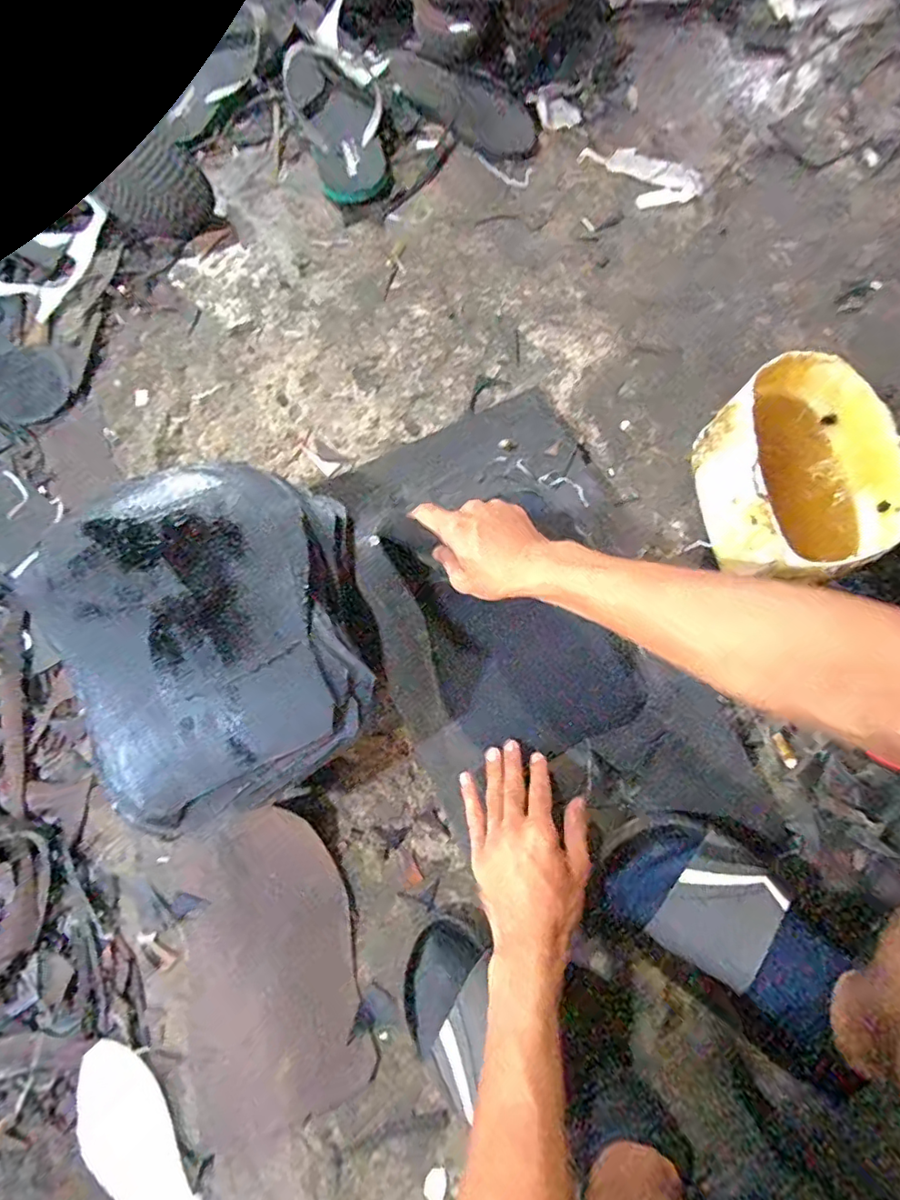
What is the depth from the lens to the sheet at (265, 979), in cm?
50.4
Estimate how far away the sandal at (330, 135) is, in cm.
70.7
